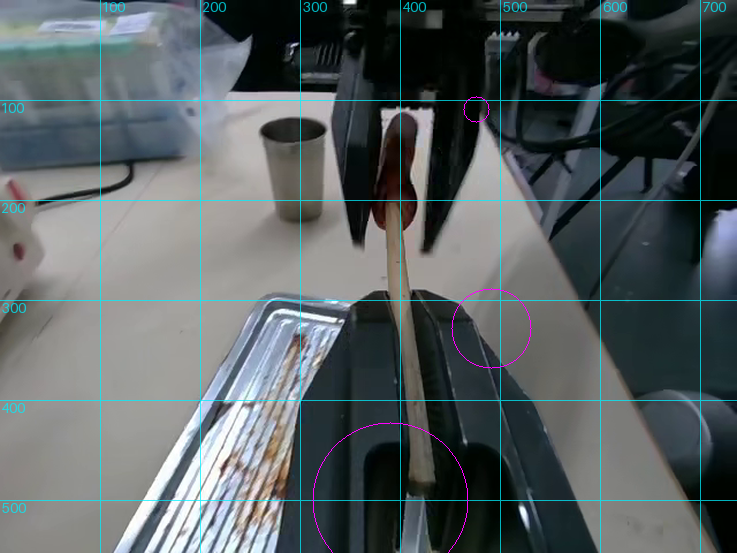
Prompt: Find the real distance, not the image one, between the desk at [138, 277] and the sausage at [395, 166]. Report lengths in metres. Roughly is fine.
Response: 0.31 metres

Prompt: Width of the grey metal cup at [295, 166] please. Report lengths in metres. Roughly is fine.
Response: 0.05 metres

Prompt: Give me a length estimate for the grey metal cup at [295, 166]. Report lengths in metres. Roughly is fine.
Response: 0.10 metres

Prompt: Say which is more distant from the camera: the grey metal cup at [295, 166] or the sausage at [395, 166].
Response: the grey metal cup

